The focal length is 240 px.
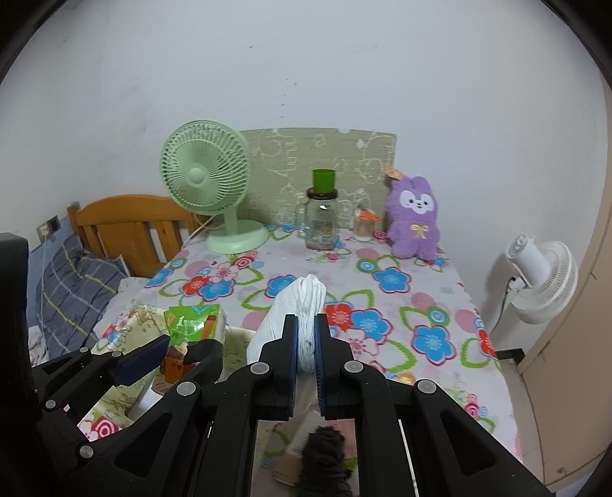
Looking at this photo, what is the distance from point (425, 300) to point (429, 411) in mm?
408

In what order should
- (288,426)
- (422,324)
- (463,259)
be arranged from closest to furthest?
(288,426) → (422,324) → (463,259)

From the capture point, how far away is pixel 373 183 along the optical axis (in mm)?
600

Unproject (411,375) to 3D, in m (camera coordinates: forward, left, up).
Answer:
(0.277, -0.151, -0.160)

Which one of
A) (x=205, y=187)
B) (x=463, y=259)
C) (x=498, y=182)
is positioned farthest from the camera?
(x=463, y=259)

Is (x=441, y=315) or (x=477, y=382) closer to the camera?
(x=477, y=382)

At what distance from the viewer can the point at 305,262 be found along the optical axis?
1.727 ft

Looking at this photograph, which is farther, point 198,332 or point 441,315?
point 441,315

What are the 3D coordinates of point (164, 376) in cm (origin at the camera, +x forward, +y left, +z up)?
(12.9, 9.7, -8.0)

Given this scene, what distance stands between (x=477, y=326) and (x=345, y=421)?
301 millimetres

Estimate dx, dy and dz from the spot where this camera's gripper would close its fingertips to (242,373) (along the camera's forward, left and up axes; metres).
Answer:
(-0.053, 0.023, -0.004)

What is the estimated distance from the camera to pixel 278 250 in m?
0.573

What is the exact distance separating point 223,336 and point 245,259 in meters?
0.393

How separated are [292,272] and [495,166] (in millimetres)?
668

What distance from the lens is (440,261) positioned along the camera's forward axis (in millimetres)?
522

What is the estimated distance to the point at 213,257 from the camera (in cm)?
55.0

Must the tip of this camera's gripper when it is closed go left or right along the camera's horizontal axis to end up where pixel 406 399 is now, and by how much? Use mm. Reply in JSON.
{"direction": "right", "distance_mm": 34}

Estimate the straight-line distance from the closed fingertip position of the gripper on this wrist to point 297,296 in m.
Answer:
0.018

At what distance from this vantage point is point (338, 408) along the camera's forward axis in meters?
0.065

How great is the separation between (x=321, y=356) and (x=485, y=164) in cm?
73.6

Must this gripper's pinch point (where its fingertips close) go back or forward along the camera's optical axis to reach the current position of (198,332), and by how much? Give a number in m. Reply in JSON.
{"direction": "forward", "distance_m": 0.023}

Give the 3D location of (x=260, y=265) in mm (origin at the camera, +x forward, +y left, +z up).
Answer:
(519, 96, -8)

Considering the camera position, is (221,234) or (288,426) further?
(221,234)

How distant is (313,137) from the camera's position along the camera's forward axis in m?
0.559

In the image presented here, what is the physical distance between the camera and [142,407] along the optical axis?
8.49 inches

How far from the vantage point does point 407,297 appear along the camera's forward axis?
1.370 feet

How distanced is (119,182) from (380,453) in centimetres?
106.8
